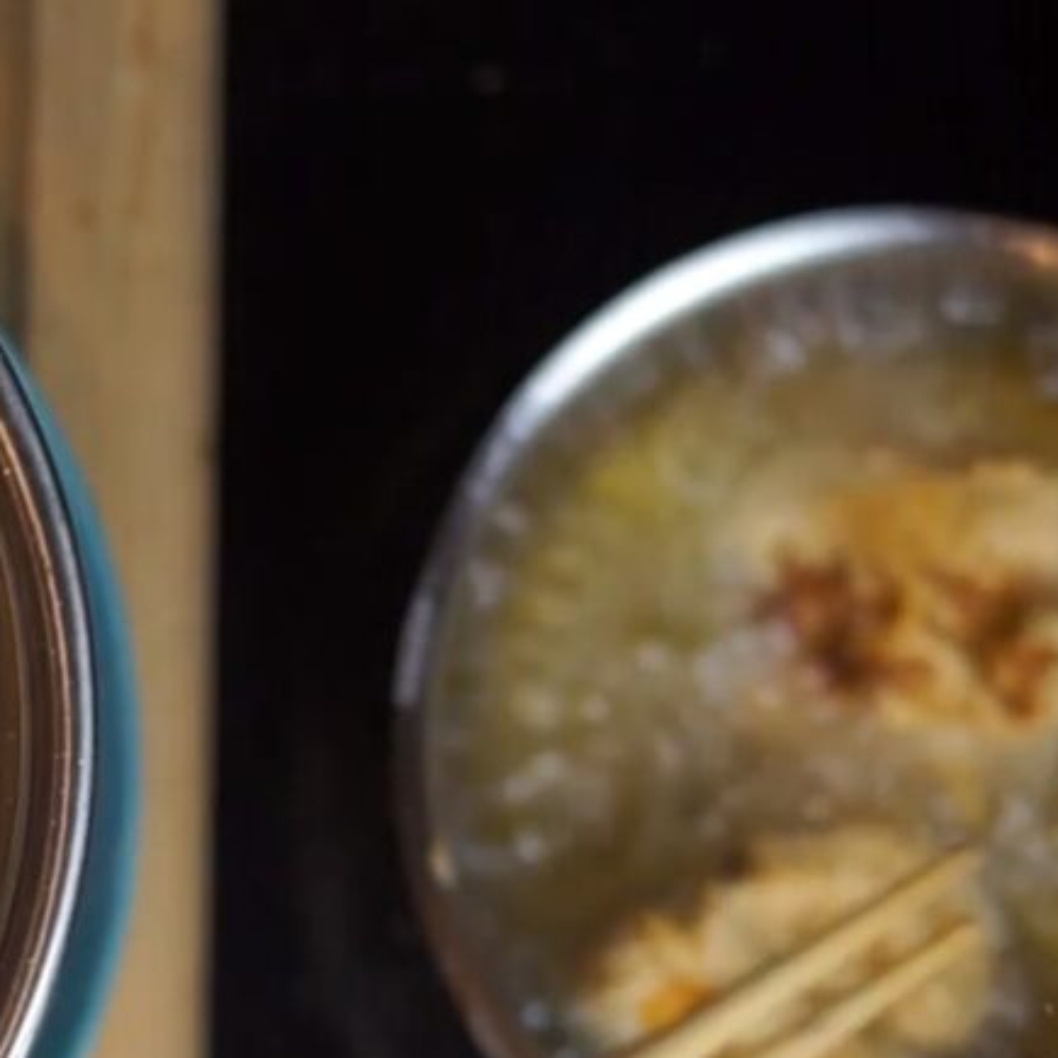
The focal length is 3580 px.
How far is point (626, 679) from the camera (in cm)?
58.1
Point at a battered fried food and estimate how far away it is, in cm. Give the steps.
Pixel: (777, 930)
Endpoints: (606, 944), (981, 1013)
Apparent size = sqrt((981 - 606)^2 + (1013 - 944)^2) = 381 px
Real size ≈ 6.0 cm
Depth = focal length * real size / apparent size = 3580 * 6.0 / 381 = 56.4 cm
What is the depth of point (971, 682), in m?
0.571
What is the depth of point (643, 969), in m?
0.565
